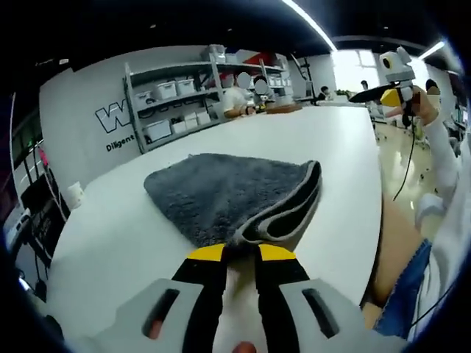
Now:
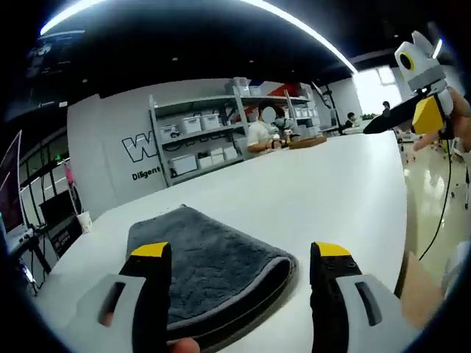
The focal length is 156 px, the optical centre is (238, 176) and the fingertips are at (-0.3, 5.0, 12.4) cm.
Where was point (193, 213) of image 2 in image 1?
[214, 155]
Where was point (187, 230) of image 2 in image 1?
[221, 165]
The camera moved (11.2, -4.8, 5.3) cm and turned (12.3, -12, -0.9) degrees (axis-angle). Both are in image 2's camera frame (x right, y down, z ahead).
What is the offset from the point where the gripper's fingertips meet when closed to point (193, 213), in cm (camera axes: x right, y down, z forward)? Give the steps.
In image 1: (214, 155)
Lens distortion: small
Without the rotation = (214, 155) rotated by (-12.3, 12, 0.9) degrees = (247, 189)
Shift in x = 247 − 193 = 54 px
Pixels from centre = 247 − 238 = 9 px
Depth = (focal length × move right − pixels from centre × move ahead) / shift = (156 × 11.2 − 9 × 5.3) / 54 = (1747.2 − 47.7) / 54 = 1699.5 / 54 = 31.5 cm
Right of the camera ≈ -9.4 cm
Down from the camera ≈ 8.0 cm
From the fingertips = (right, down, depth) − fingertips = (-9.4, 8.0, 31.5) − (-0.3, 5.0, 12.4) = (-9.1, 3.0, 19.1) cm
Between the fingers? no
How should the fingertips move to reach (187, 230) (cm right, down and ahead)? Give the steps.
In image 1: (221, 165)
Lens distortion: small
Without the rotation = (221, 165) rotated by (-12.3, 12, 0.9) degrees = (254, 199)
Shift in x = 254 − 187 = 67 px
Pixels from centre = 254 − 238 = 16 px
Depth = (focal length × move right − pixels from centre × move ahead) / shift = (156 × 11.2 − 16 × 5.3) / 67 = (1747.2 − 84.8) / 67 = 1662.4 / 67 = 24.8 cm
Right of the camera ≈ -8.8 cm
Down from the camera ≈ 9.5 cm
From the fingertips = (right, down, depth) − fingertips = (-8.8, 9.5, 24.8) − (-0.3, 5.0, 12.4) = (-8.5, 4.5, 12.4) cm
Between the fingers? no
